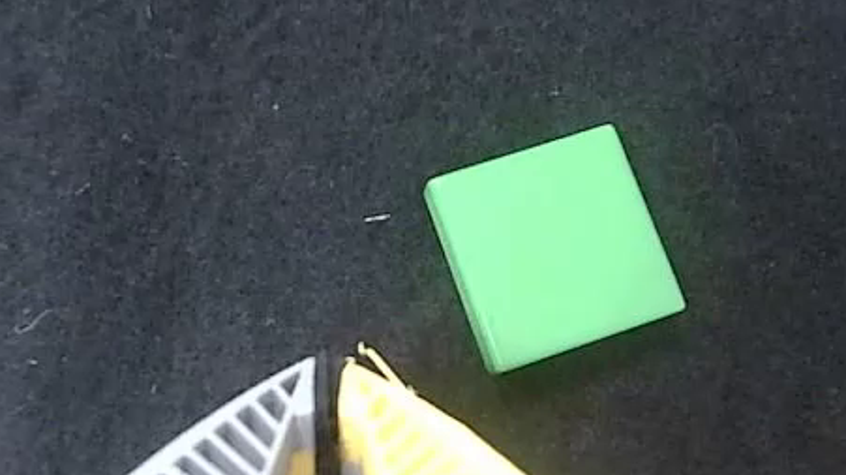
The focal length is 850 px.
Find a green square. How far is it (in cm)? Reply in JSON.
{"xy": [554, 245], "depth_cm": 14.5}
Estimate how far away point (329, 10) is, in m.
0.159
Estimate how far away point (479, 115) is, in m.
0.157
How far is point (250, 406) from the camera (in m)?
0.115
